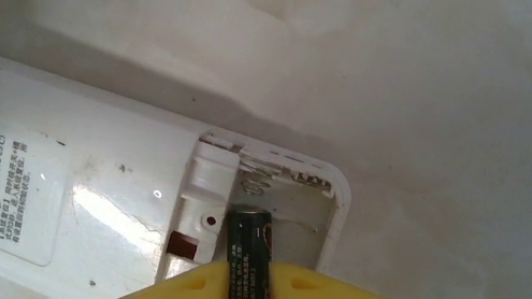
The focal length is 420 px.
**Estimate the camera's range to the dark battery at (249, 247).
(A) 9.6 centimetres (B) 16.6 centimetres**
(A) 9.6 centimetres

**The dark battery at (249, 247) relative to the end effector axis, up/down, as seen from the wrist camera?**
up 0.5 centimetres

